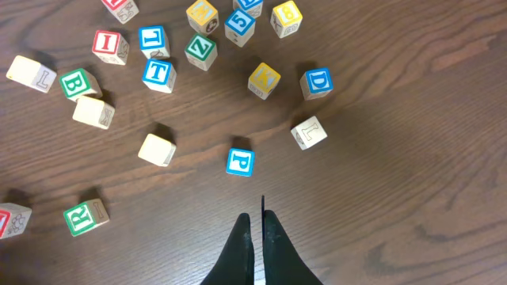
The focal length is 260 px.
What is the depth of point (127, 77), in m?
0.345
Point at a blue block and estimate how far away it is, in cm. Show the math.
Position in the image: (242, 157)
Edges: (238, 175), (243, 149)
Size in pixels = √((243 - 238)² + (175 - 149)²) = 26 px
Physical size ≈ 3.1 cm
Depth = focal length × physical size / size in pixels = 260 × 3.1 / 26 = 31.0 cm
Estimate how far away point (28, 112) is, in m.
0.329
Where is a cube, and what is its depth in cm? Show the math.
Position in the image: (87, 216)
Edges: (80, 203), (91, 228)
Size in pixels = √((91 - 80)² + (228 - 203)²) = 27 px
Physical size ≈ 3.1 cm
Depth = focal length × physical size / size in pixels = 260 × 3.1 / 27 = 29.9 cm
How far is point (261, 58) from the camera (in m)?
0.363
